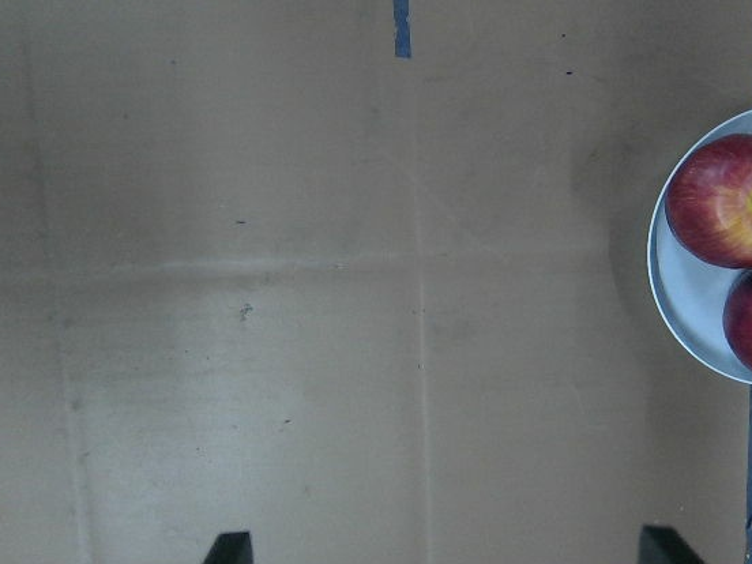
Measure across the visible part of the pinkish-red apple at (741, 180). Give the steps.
Physical span ≈ 7.7 cm
Endpoints: (741, 134), (741, 267)
Span in pixels = 267 - 134 = 133 px
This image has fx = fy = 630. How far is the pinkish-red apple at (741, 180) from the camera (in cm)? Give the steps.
Distance from the camera = focal length × physical span / span in pixels = 630 × 7.7 / 133 = 36.5 cm
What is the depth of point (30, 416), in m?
0.45
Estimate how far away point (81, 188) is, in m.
0.43
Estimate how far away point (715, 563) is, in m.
0.46
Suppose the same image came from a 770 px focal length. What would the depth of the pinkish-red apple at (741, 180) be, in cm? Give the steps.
Distance from the camera = focal length × physical span / span in pixels = 770 × 7.7 / 133 = 44.6 cm
